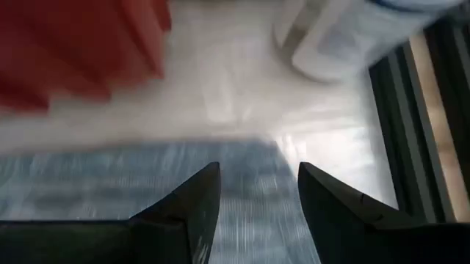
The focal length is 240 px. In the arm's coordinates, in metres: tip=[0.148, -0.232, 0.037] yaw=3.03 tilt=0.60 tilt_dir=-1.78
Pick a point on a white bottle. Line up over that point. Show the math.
White bottle: at (358, 28)
Spot straight below the gripper: (248, 177)
Gap right in the picture: about 0.044 m
Gap up in the picture: about 0.064 m
Picture right, in the arm's axes = (cos(yaw), sin(yaw)) = (cos(3.03), sin(3.03)) = (-0.994, 0.111)
Picture up, in the arm's axes = (-sin(yaw), cos(yaw)) = (-0.111, -0.994)
Move = gap right * picture right + gap up * picture up = 0.044 * (-0.994, 0.111) + 0.064 * (-0.111, -0.994) = (-0.051, -0.059) m
New position = tip + move = (0.148, -0.232) + (-0.051, -0.059) = (0.097, -0.291) m
Distance to move = sqrt((-0.051)^2 + (-0.059)^2) = 0.078 m
Lined up before the move (within 0.02 m)? 0.078 >= 0.02, so no
